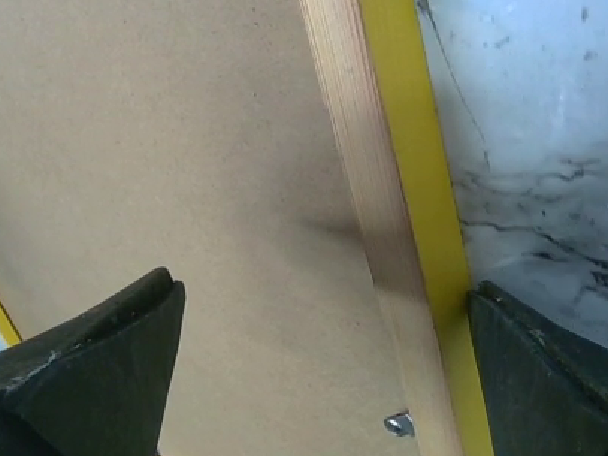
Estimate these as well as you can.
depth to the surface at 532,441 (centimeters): 9
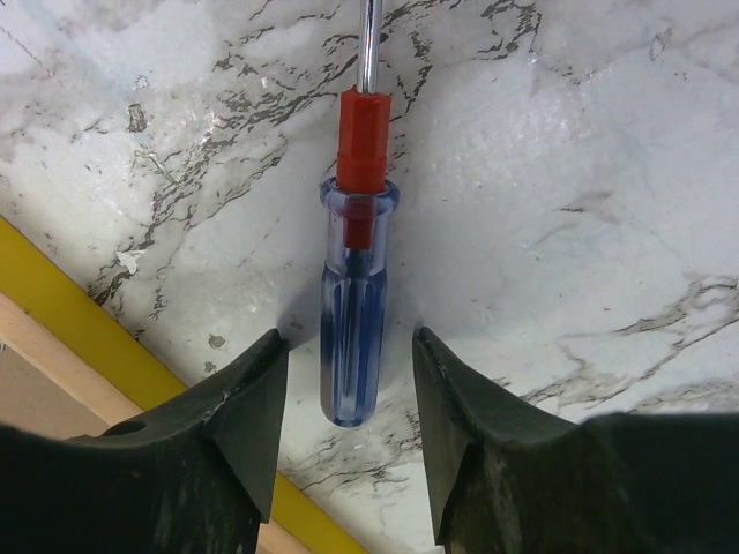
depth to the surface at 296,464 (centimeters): 18
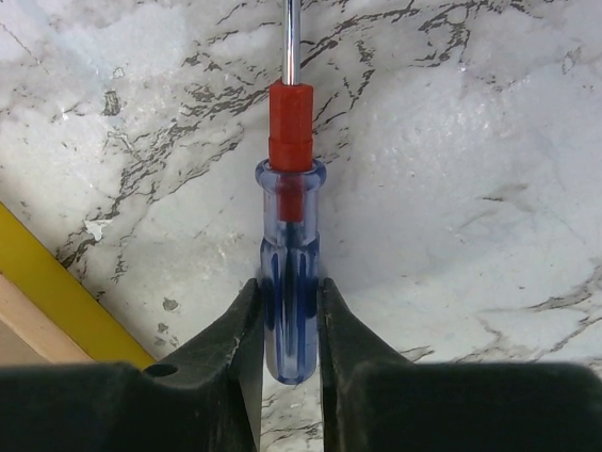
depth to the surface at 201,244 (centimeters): 15
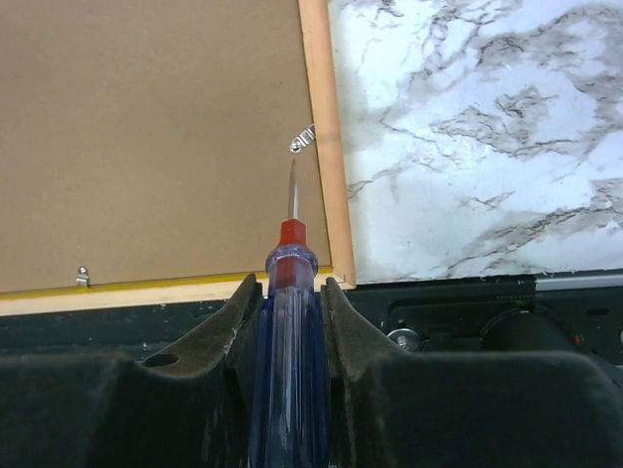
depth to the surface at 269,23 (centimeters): 22
